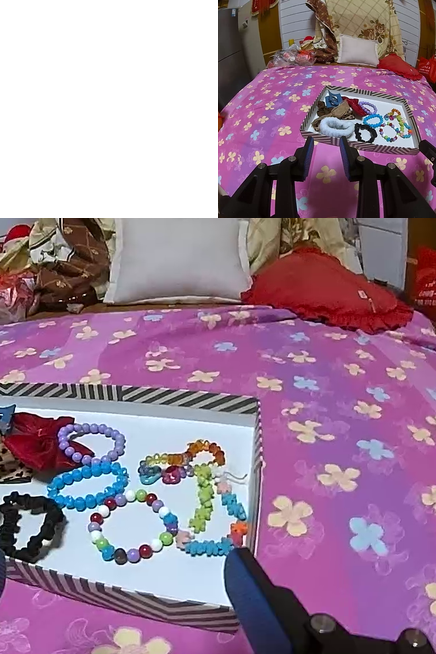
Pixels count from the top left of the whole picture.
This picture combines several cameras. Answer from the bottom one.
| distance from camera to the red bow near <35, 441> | 11.3 inches |
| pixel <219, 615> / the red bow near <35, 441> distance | 8.7 inches |
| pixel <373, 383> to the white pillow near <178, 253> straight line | 26.2 inches |
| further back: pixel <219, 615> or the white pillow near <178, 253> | the white pillow near <178, 253> |
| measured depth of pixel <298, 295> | 29.2 inches |
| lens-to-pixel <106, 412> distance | 14.9 inches |
